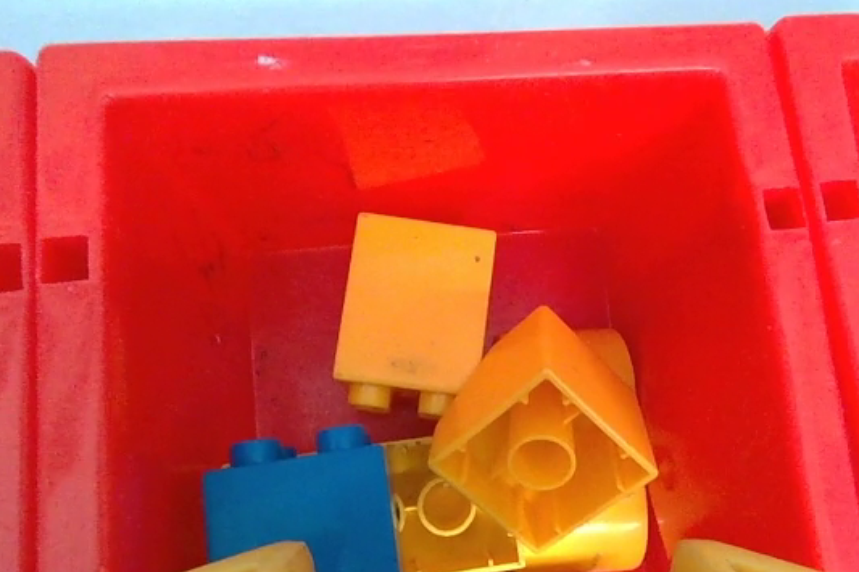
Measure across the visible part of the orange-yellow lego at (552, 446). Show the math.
Physical size ≈ 3.8 cm
Edge pixels: (474, 374), (613, 502)
Size in the image = √((613 - 474)² + (502 - 374)²) = 189 px
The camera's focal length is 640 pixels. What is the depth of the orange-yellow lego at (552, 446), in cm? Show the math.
Depth = focal length · physical size / size in the image = 640 · 3.8 / 189 = 12.9 cm
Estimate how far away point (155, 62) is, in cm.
9.8
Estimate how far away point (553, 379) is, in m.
0.116
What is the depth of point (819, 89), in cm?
10.8
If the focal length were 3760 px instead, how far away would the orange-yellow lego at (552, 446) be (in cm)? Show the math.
Depth = focal length · physical size / size in the image = 3760 · 3.8 / 189 = 75.6 cm
